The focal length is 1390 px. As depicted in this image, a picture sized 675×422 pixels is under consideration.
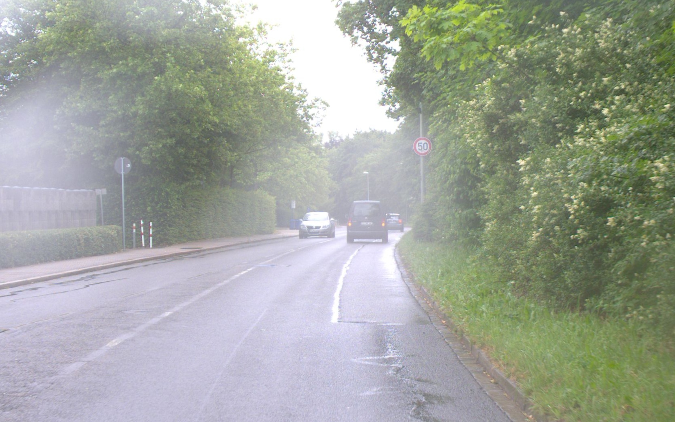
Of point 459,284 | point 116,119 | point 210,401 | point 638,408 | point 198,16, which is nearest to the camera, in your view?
point 638,408

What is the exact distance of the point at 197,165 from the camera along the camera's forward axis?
191 ft

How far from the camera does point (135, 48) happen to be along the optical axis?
55.6 meters

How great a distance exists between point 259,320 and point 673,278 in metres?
7.28

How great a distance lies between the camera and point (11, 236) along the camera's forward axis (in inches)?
1308

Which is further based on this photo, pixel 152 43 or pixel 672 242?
pixel 152 43

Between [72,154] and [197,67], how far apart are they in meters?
6.35

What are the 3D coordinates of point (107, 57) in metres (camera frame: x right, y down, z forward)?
(-9.35, -6.22, 56.65)

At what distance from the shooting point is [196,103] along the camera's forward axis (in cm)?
5423

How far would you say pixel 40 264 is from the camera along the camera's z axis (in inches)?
1362

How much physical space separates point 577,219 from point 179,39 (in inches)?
1767

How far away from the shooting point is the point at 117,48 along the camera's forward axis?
57.3 meters

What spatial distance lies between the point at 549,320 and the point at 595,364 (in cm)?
383

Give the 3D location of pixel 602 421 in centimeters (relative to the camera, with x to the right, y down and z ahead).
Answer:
(163, 129, 859)

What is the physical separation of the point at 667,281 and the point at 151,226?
4542cm

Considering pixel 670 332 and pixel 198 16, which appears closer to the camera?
pixel 670 332

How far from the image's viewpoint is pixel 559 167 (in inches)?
570

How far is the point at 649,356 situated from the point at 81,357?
212 inches

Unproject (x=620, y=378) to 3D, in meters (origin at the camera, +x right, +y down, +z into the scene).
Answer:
(1.90, 1.12, 9.38)

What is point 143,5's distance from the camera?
5423 cm

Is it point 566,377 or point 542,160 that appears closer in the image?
point 566,377

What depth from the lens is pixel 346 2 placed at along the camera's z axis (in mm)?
33020

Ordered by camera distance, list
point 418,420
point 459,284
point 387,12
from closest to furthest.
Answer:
point 418,420 → point 459,284 → point 387,12
